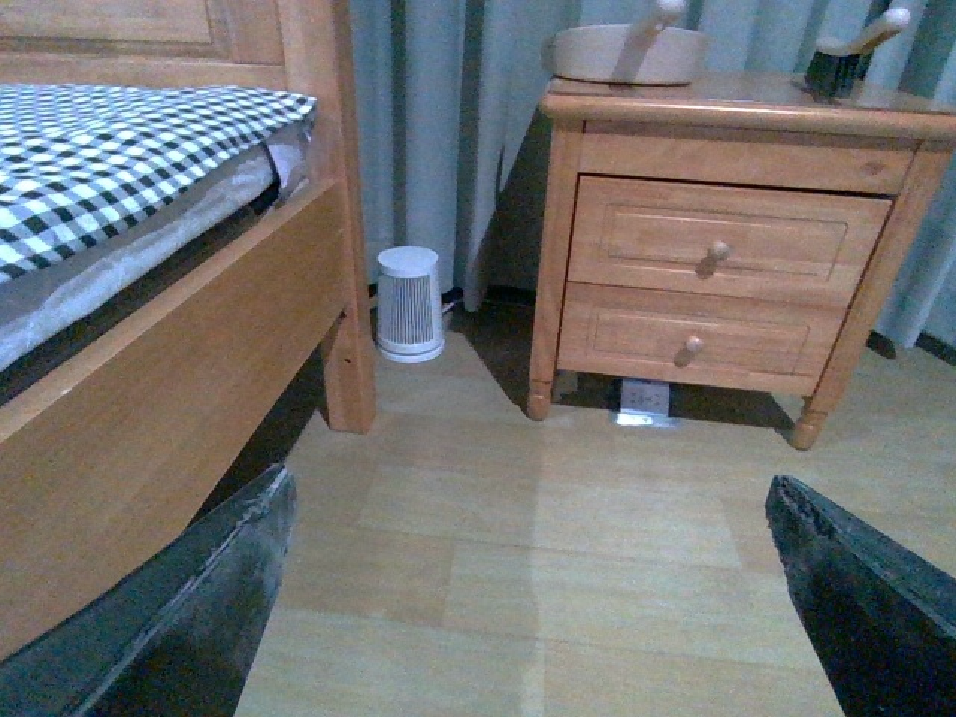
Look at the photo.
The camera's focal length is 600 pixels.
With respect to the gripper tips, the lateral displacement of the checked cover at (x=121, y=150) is 248 mm to the left.
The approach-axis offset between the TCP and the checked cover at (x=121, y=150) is 340 mm.
